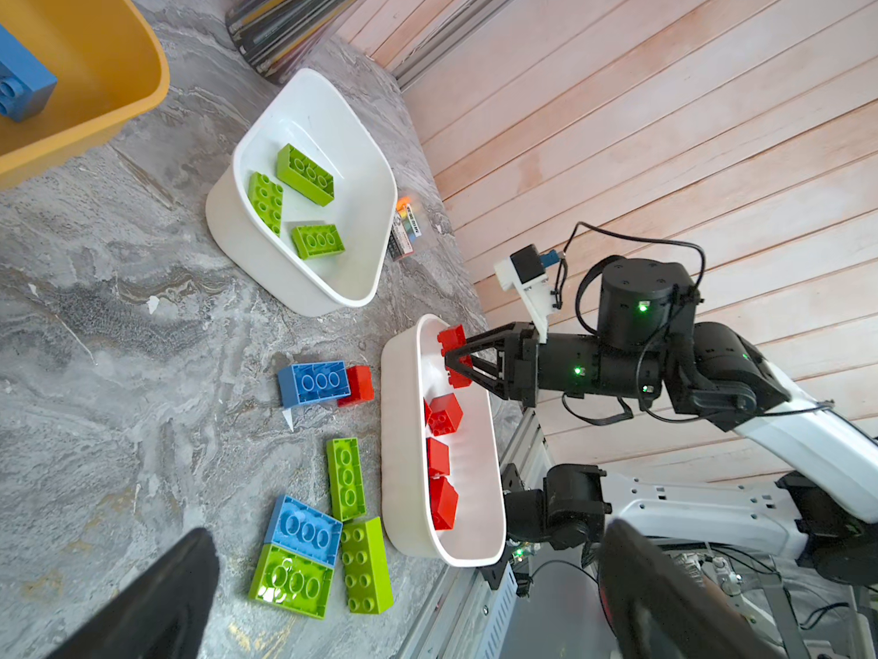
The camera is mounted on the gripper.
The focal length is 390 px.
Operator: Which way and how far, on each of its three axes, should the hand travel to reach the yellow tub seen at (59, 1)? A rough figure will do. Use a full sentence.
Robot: The yellow tub is 22 centimeters to the left, 15 centimeters up and 26 centimeters forward.
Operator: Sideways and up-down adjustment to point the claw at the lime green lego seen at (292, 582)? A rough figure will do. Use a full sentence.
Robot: The offset is 8 centimeters to the left and 20 centimeters down.
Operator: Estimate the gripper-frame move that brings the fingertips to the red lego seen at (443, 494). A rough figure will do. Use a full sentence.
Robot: It's 4 centimeters to the right, 26 centimeters down and 24 centimeters forward in the gripper's frame.
